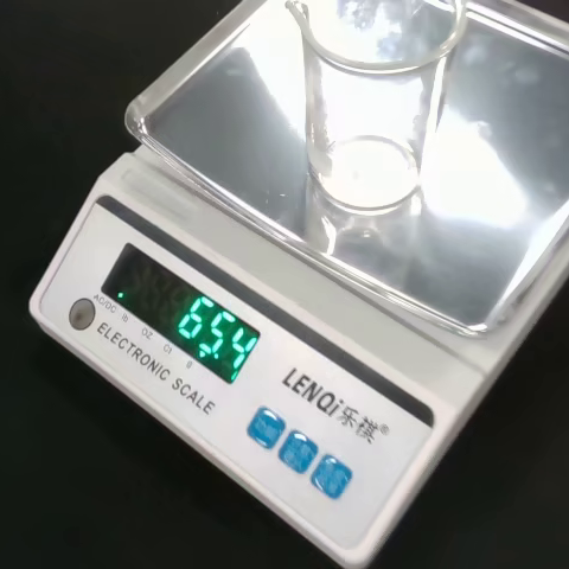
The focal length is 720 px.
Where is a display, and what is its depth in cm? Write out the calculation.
Pixel: (172, 307)
Opposite edges: (163, 336), (196, 289)
Span in the image = sqrt((196 - 163)^2 + (336 - 289)^2) = 57 px
True span: about 2.5 cm
Distance = focal length * true span / span in the image = 720 * 2.5 / 57 = 31.6 cm
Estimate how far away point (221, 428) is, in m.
0.300
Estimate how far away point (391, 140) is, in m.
0.299
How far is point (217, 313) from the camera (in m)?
0.305
